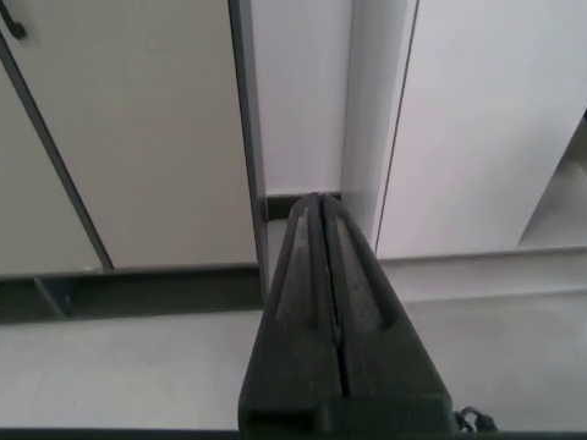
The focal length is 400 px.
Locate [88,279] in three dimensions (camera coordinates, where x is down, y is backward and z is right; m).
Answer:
(0.094, -0.621, -0.323)

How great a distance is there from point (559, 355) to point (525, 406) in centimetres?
10.2

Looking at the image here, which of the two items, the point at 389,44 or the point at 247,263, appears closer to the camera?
the point at 389,44

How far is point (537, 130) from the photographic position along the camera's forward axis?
0.419 m

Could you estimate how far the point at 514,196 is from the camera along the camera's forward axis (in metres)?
0.476

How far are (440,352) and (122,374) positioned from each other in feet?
1.436

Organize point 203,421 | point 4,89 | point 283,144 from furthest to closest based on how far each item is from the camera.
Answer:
point 283,144 → point 203,421 → point 4,89

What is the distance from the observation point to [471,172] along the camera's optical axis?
45.0 cm

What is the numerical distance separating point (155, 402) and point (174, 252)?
195 mm

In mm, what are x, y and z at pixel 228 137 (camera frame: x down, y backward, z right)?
(-85, -411, -67)

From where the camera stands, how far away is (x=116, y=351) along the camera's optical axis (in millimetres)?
558

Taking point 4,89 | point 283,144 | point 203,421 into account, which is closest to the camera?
point 4,89

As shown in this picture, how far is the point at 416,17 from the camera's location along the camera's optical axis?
0.343 meters

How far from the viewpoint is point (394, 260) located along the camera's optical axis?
1.859 feet

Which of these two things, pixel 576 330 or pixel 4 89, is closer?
pixel 4 89

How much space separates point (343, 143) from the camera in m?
0.659

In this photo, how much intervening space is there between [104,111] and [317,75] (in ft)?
1.035

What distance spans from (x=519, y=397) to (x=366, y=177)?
0.341 meters

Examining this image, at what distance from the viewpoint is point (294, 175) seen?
2.284ft

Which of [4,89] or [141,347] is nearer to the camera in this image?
[4,89]

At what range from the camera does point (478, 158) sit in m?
0.437

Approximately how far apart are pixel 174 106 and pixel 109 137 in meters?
0.078

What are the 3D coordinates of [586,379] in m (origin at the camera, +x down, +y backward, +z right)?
(0.209, -0.519, 0.384)
